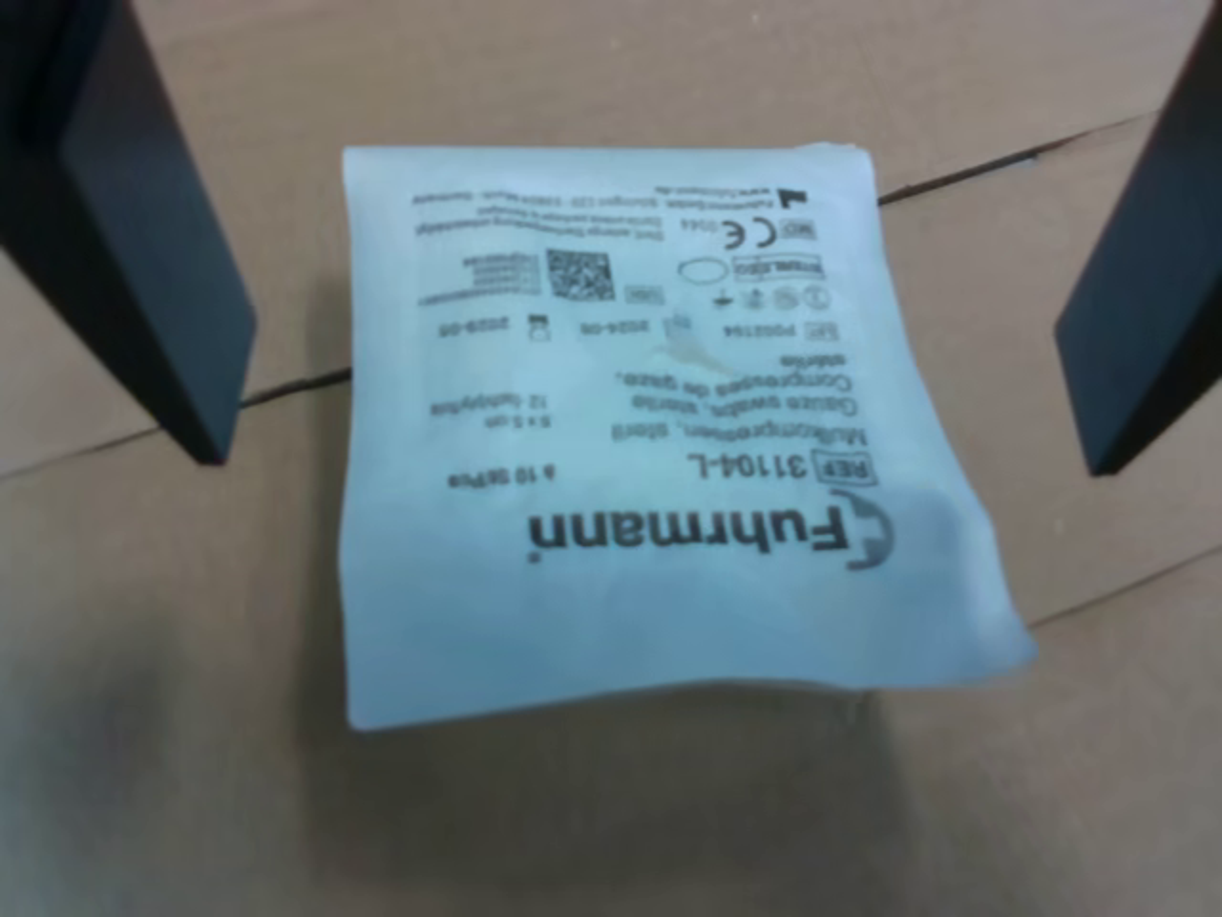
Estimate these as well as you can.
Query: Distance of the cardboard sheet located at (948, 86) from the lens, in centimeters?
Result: About 21.2 cm
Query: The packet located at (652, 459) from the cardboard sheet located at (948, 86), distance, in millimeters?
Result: About 116 mm
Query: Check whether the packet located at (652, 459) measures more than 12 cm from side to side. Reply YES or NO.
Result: NO
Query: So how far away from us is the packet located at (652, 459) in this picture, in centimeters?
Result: About 13.4 cm
